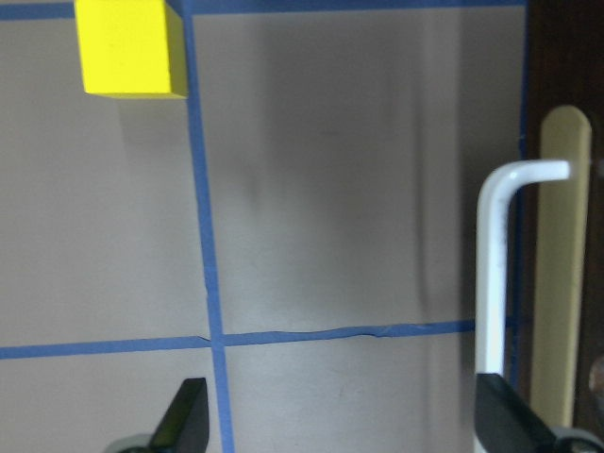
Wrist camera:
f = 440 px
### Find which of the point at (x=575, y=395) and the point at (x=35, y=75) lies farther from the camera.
The point at (x=35, y=75)

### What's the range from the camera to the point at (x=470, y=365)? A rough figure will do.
Roughly 362mm

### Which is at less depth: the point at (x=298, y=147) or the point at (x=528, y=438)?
The point at (x=528, y=438)

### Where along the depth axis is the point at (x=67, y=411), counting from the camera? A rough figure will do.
Roughly 347mm

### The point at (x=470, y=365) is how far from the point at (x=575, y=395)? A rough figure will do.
Roughly 177mm

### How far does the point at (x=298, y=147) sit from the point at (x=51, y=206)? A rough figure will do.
Roughly 182mm

